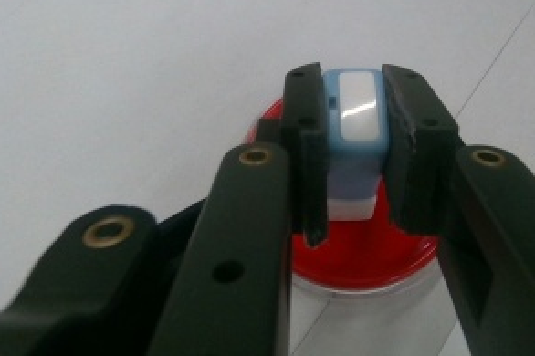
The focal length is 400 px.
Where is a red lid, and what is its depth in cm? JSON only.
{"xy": [367, 256], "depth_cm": 12.3}
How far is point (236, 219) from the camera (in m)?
0.061
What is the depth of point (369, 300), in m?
0.129
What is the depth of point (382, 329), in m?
0.125
